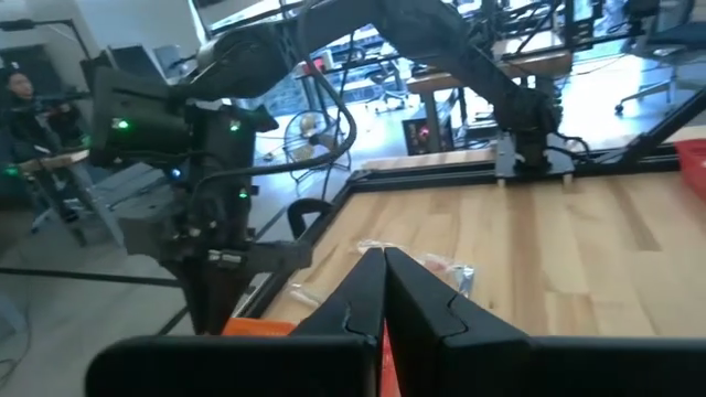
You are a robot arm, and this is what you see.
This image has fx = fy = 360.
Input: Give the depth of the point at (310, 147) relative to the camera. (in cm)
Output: 335.3 cm
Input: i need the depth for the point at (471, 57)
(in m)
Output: 0.482 m
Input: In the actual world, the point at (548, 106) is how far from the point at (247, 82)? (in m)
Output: 0.507 m
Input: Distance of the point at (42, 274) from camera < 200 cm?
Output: No
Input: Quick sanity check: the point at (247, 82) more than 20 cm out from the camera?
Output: Yes
